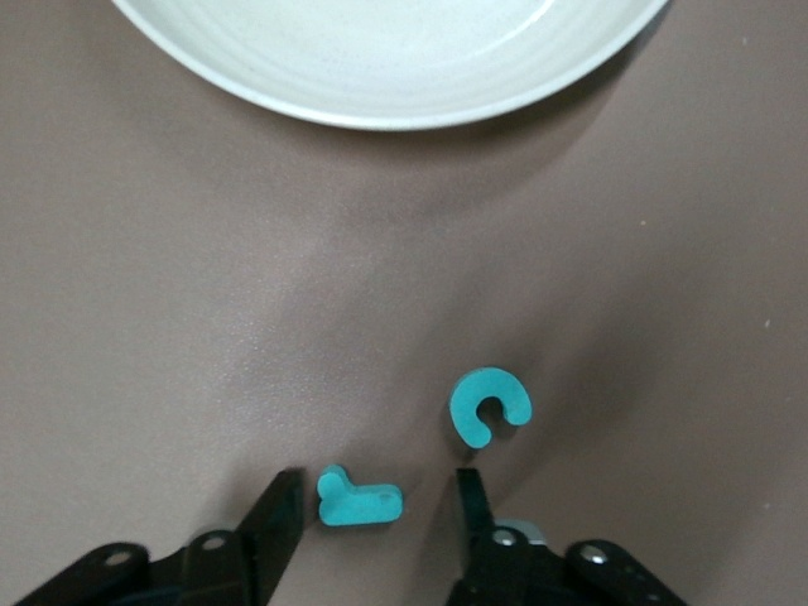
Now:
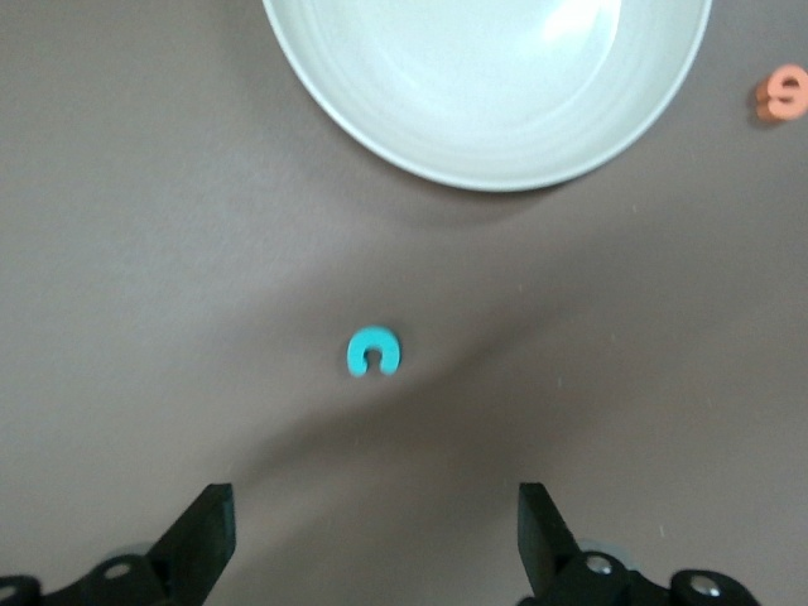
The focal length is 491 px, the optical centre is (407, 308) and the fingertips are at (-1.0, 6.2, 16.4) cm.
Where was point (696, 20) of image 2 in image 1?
out of view
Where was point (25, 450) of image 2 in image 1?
out of view
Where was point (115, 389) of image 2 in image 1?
out of view
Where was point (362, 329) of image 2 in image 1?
[461, 382]
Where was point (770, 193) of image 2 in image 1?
out of view
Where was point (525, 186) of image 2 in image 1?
[587, 70]
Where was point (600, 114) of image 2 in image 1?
out of view
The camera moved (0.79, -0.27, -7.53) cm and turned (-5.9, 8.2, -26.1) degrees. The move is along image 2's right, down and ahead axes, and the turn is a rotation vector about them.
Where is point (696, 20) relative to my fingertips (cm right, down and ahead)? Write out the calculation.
In image 1: out of view, so can't triangulate
Depth: about 21.5 cm
Right of the camera: about 12.8 cm
Down from the camera: about -12.8 cm
From the fingertips = (right, down, depth) - fingertips = (12.8, -12.8, 21.5) - (-1.0, 6.2, 16.4) = (13.8, -19.0, 5.1) cm
Between the fingers? no
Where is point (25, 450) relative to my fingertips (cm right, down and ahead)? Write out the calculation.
In image 1: out of view, so can't triangulate
Depth: about 21.8 cm
Right of the camera: about -17.2 cm
Down from the camera: about 6.4 cm
From the fingertips = (right, down, depth) - fingertips = (-17.2, 6.4, 21.8) - (-1.0, 6.2, 16.4) = (-16.2, 0.2, 5.4) cm
Between the fingers? no
